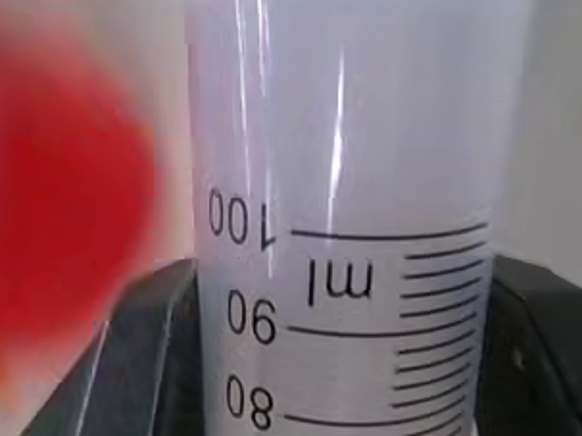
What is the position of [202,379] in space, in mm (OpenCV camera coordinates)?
(-10, 17, 82)

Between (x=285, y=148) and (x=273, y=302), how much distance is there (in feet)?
0.05

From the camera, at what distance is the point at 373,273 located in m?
0.07

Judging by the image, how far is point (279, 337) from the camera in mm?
75

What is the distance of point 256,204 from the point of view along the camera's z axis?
0.07 metres

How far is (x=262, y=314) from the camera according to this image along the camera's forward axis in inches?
2.96

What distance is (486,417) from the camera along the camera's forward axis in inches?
3.24

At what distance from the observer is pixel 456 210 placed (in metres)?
0.07

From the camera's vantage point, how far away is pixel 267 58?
0.232 ft

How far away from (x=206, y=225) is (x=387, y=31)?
2.7cm

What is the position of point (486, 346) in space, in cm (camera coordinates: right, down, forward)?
(2.1, 1.4, 8.2)

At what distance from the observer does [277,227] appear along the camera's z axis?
0.239 ft

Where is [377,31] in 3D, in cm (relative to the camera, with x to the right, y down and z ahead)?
(0.8, -1.6, 6.8)

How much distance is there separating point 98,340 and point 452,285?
3.4 centimetres

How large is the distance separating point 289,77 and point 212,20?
1.0cm

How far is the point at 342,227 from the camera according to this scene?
0.233ft
